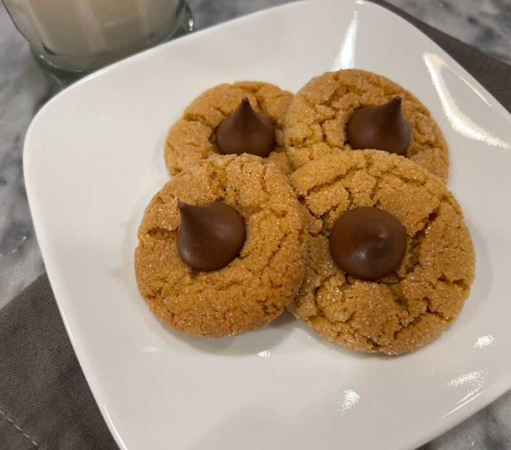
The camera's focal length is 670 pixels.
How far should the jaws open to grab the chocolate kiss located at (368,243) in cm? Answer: approximately 2.2 cm
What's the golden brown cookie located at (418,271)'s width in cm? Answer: approximately 6.2 cm
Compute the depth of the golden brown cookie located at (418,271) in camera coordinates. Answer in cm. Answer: approximately 19.9 cm
